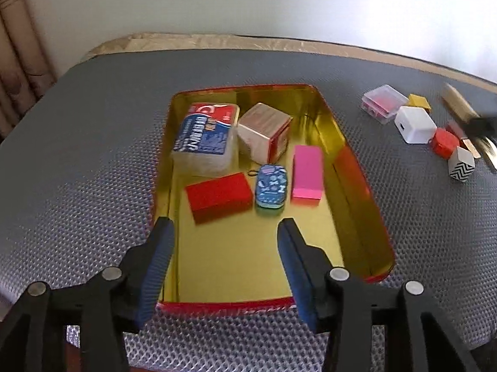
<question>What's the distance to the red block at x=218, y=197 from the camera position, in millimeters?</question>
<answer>234 millimeters</answer>
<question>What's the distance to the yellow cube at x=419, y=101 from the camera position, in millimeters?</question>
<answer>307 millimeters</answer>
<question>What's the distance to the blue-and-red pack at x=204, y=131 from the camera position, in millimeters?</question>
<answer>265 millimeters</answer>
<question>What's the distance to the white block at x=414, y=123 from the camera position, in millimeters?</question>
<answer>276 millimeters</answer>
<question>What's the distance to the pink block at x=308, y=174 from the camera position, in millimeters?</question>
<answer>246 millimeters</answer>
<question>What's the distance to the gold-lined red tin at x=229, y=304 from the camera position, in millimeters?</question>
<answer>137 millimeters</answer>
